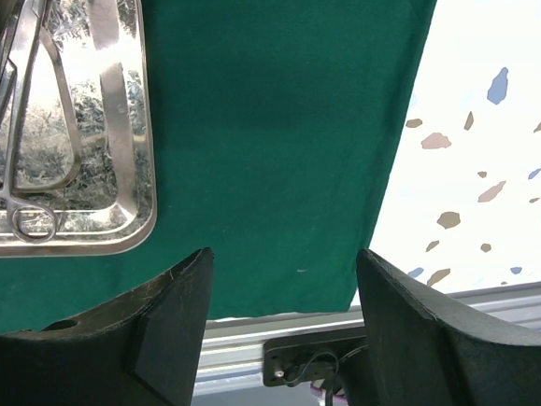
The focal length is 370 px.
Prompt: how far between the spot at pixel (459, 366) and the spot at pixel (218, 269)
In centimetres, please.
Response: 20.7

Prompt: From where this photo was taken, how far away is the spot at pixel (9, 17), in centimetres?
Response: 14.8

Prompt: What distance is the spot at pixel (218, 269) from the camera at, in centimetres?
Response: 25.4

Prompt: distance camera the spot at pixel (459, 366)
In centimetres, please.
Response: 5.8

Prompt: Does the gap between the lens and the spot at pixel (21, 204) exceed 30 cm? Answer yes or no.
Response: No

